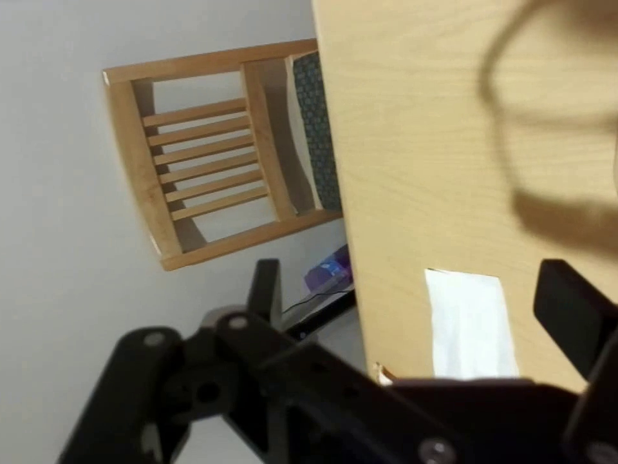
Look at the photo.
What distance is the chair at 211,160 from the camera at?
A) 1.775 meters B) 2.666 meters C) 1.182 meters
C
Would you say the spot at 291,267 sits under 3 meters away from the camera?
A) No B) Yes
B
